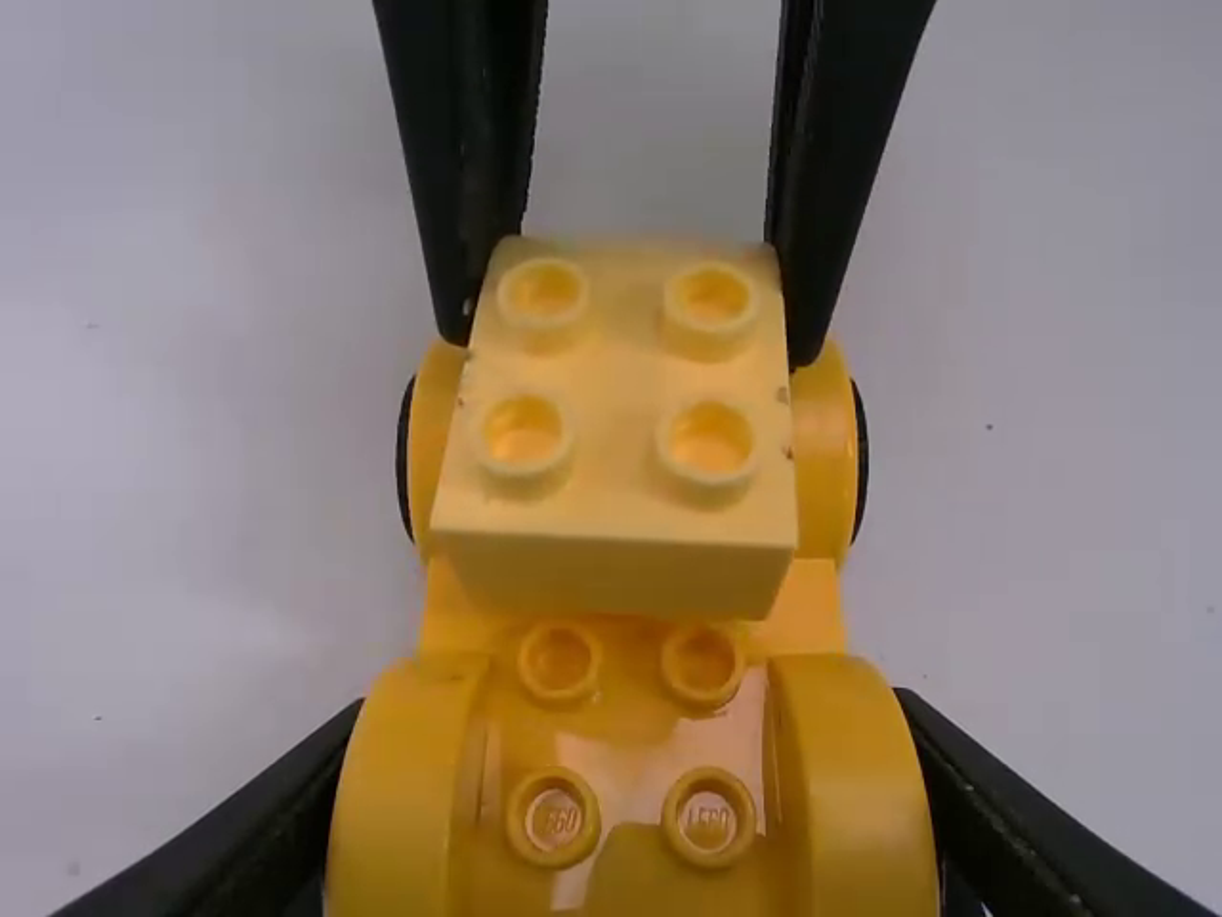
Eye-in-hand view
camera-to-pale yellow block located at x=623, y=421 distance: 7.0 cm
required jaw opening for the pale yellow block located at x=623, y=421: 3.2 cm
